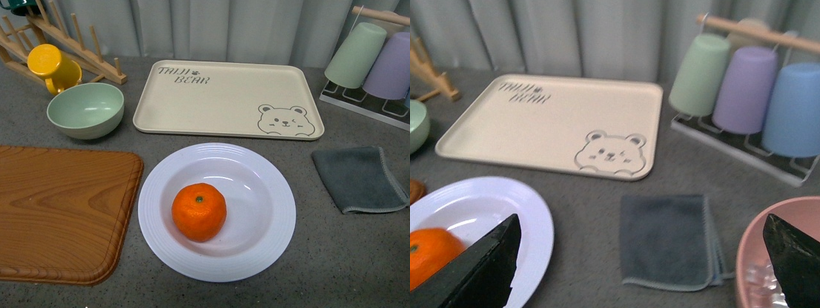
the spot at pixel (x=499, y=294) depth estimate - 85 mm
the spot at pixel (x=441, y=176) depth - 480 mm
more remote of the spot at pixel (x=480, y=263) and the spot at pixel (x=564, y=48) - The spot at pixel (x=564, y=48)
the spot at pixel (x=490, y=102) range from camera - 627 mm
the spot at pixel (x=811, y=216) camera range - 307 mm
spatial distance the spot at pixel (x=490, y=102) to the spot at pixel (x=811, y=216) - 596 mm
